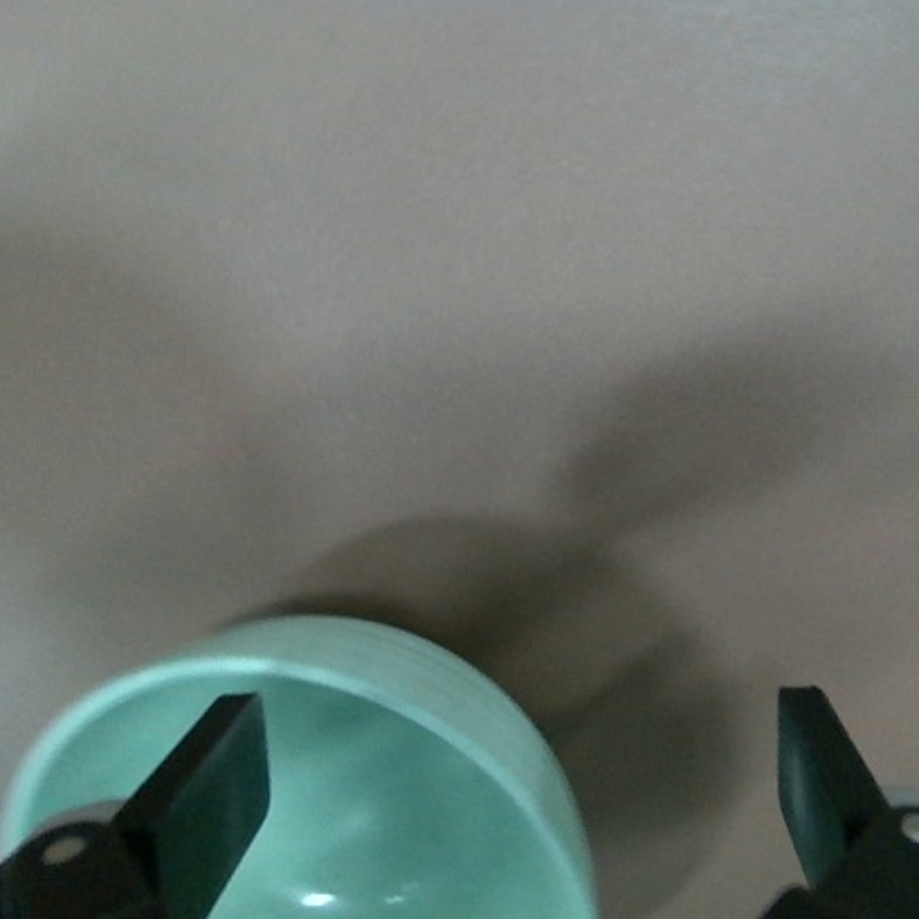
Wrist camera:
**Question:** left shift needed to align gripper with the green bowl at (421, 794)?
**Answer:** yes

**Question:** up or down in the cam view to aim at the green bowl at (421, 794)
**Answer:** down

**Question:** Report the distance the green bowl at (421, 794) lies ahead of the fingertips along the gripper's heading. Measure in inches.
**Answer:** 1.7 inches

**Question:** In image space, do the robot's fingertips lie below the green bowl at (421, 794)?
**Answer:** no

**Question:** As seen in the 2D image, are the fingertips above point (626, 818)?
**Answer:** yes

